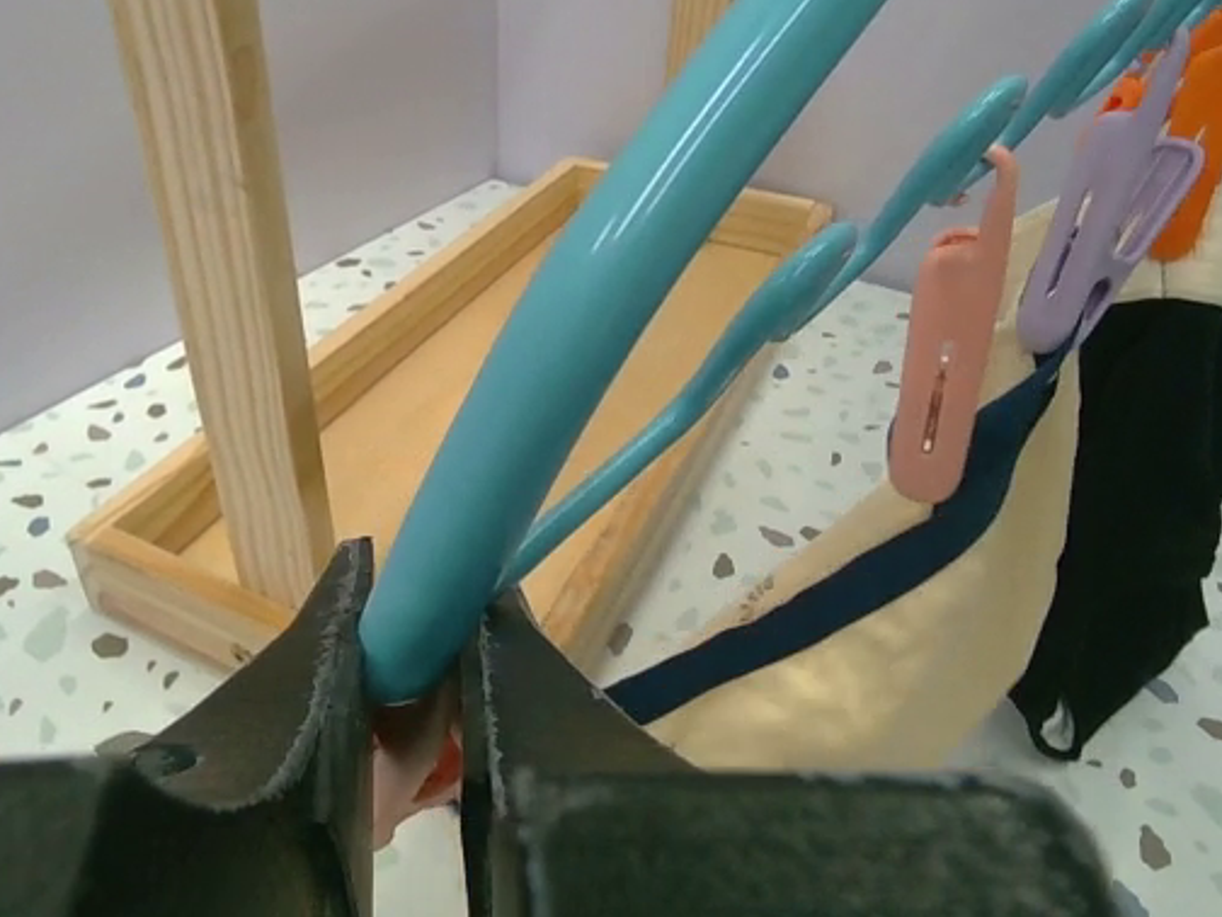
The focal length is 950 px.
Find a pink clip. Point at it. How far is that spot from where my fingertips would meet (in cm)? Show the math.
Where the fingertips would meet: at (435, 562), depth ≈ 14.8 cm
Pink clip: at (961, 282), depth ≈ 16.6 cm
Ahead = object depth - fingertip depth = 16.6 - 14.8 = 1.8 cm
Right of the fingertips ≈ 9.2 cm
Down from the fingertips ≈ -4.6 cm
Distance = √(ahead² + right² + down²) = √(1.8² + 9.2² + (-4.6)²) = 10.4 cm
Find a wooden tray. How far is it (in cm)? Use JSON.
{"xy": [393, 372], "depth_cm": 64.3}
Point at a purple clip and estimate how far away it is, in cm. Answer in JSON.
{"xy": [1133, 173], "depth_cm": 21.6}
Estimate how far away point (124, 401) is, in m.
0.626
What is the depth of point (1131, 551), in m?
0.329
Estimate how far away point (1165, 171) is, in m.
0.223
